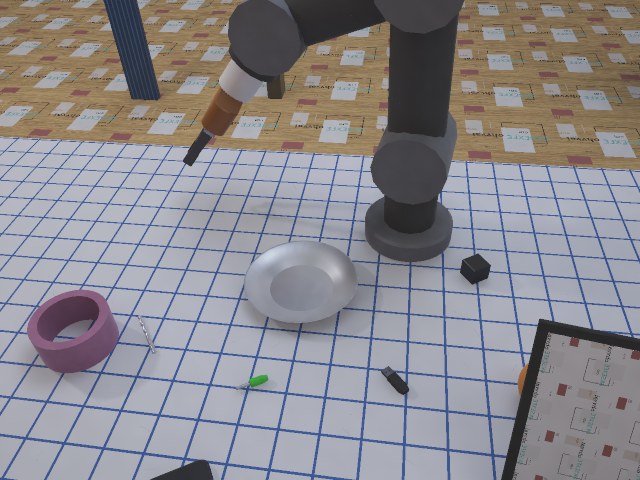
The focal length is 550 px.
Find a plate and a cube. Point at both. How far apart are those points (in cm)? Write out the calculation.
Plate: pixel (301, 281), depth ≈ 79.5 cm
Cube: pixel (475, 268), depth ≈ 76.9 cm
Offset in the image plane ≈ 24.5 cm
Depth offset = 79.5 − 76.9 = 2.6 cm
Straight-line distance = √(offset in the image plane² + depth offset²) = √(24.5² + 2.6²) = 24.6 cm
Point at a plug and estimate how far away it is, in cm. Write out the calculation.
Pixel: (395, 380)
Edges: (384, 368), (406, 392)
Span in pixels = √((406 − 384)² + (392 − 368)²) = 33 px
True span ≈ 4.0 cm
Distance from the camera = focal length × true span / span in pixels = 550 × 4.0 / 33 = 66.7 cm
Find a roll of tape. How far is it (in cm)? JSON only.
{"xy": [65, 316], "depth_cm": 74.1}
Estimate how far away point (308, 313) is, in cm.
74.3
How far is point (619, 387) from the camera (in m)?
0.492
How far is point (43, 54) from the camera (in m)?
2.974
